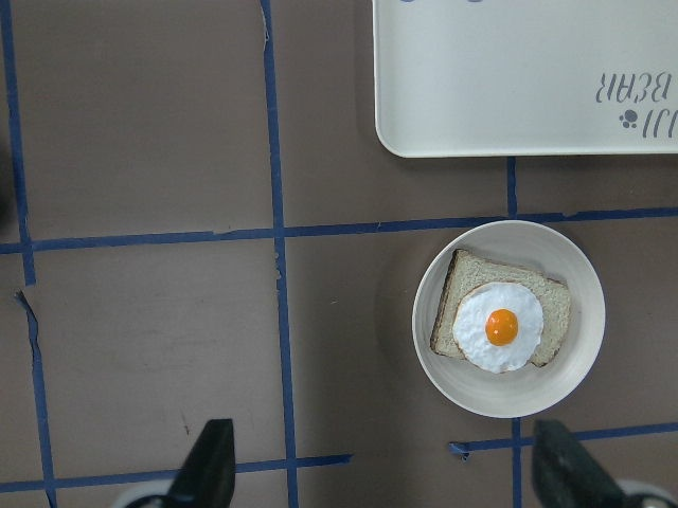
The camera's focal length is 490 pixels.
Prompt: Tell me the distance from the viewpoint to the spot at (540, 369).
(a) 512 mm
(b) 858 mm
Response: a

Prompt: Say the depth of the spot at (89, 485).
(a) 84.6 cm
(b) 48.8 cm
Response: b

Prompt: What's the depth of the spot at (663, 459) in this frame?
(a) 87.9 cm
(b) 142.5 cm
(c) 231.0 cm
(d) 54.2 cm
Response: d

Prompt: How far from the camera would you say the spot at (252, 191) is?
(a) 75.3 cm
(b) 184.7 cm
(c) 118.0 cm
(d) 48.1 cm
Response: d

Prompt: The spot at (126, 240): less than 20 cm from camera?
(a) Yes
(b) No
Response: b

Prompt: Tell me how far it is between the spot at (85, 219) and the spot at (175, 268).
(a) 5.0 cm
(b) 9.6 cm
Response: b

